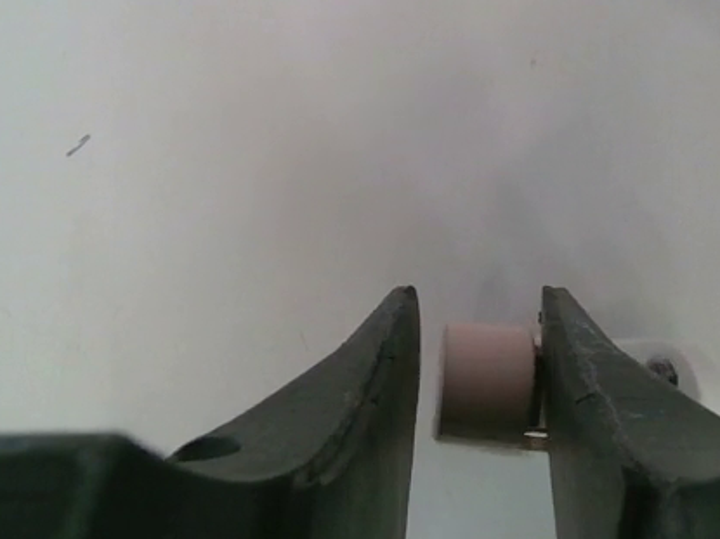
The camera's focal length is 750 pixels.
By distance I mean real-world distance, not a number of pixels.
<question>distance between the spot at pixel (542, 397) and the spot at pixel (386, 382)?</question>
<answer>3.7 centimetres</answer>
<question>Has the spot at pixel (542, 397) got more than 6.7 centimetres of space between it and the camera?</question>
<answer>yes</answer>
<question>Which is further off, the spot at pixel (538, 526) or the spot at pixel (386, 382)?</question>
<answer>the spot at pixel (538, 526)</answer>
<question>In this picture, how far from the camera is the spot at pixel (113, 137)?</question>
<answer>28.7 centimetres</answer>
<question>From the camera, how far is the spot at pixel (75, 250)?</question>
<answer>29.0 centimetres</answer>
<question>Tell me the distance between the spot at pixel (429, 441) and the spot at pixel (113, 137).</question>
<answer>16.5 centimetres</answer>
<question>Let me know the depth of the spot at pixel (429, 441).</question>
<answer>20.4 centimetres</answer>
